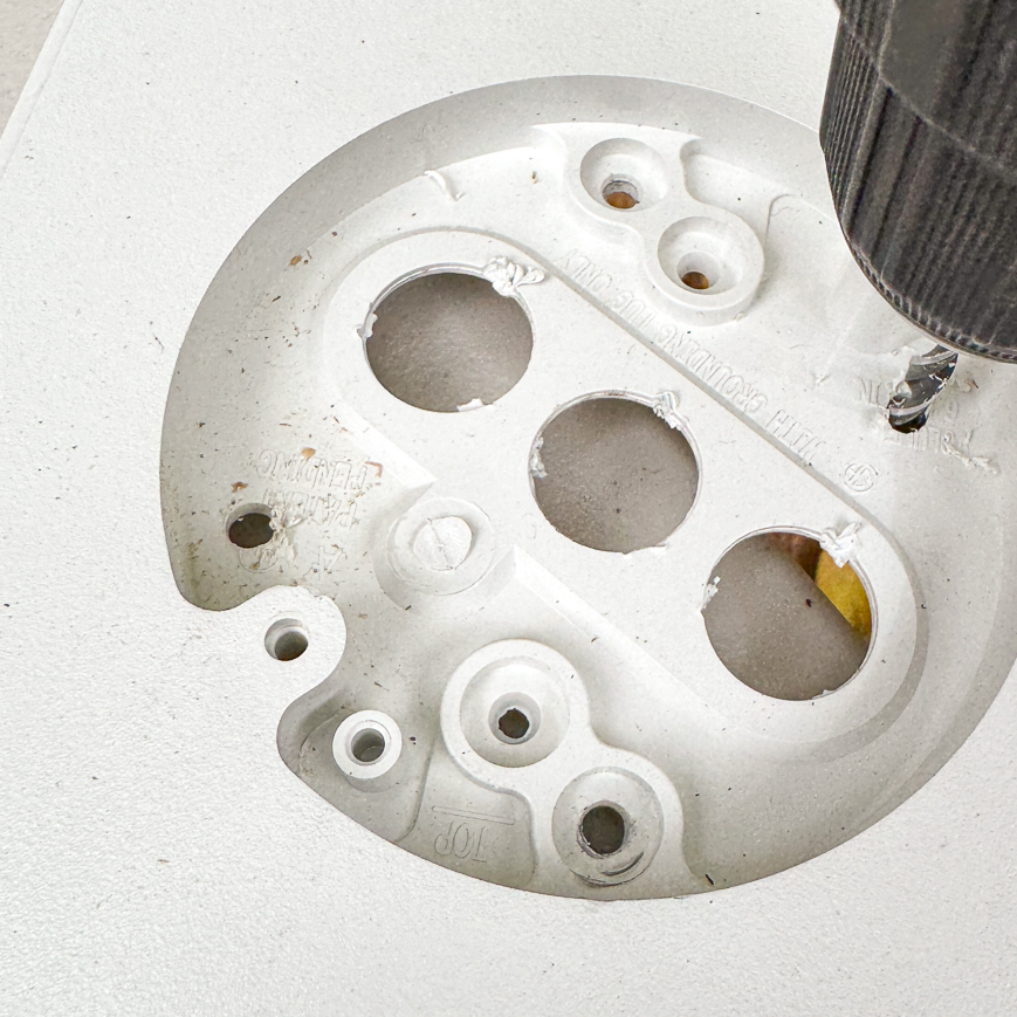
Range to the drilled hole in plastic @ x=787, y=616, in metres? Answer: 0.253 m
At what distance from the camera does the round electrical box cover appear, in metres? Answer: 0.248 m
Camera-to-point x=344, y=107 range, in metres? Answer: 0.241 m
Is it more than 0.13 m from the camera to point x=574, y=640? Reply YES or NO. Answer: YES
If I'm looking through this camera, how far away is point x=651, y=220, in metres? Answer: 0.246 m
